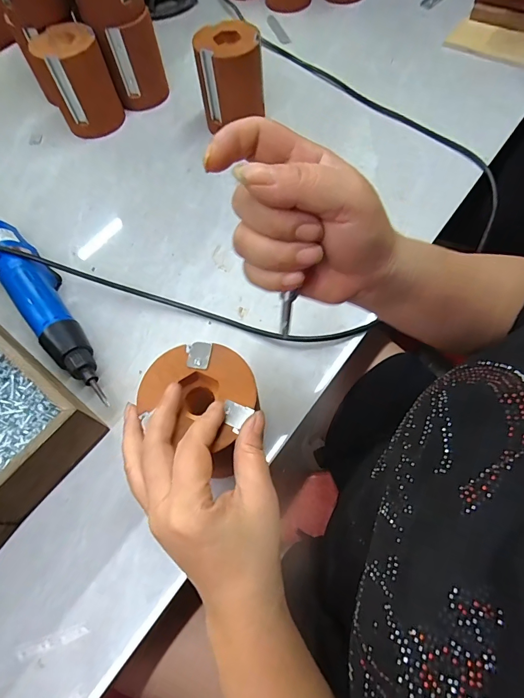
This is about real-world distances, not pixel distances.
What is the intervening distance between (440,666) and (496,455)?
9.2 centimetres

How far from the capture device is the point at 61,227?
0.461 meters

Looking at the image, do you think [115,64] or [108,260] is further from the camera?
[115,64]

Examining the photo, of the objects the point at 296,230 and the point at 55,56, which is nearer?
the point at 296,230

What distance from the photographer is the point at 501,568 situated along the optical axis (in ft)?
0.515

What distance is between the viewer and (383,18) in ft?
2.016

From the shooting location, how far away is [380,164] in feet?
1.553

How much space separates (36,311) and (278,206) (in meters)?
0.297

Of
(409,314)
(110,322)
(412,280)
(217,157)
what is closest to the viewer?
(217,157)

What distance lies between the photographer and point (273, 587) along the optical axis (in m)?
0.206

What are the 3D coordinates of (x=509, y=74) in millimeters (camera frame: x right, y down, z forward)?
(361, -401, 562)

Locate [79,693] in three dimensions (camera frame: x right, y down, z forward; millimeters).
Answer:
(-126, 238, 265)

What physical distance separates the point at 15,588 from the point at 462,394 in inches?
14.04

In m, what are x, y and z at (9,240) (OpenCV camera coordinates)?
(-0.271, -0.117, 0.414)

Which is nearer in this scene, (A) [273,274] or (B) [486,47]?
(A) [273,274]

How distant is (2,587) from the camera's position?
301 mm

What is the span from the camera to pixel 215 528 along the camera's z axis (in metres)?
0.196

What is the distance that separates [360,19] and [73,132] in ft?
1.566

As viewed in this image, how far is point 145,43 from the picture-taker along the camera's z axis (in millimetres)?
501

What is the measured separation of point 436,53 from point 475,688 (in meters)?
0.753

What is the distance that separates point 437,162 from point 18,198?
527 millimetres

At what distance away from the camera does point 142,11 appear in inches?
18.64

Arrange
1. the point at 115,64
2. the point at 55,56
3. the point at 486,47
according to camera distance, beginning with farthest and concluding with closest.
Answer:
the point at 486,47
the point at 115,64
the point at 55,56
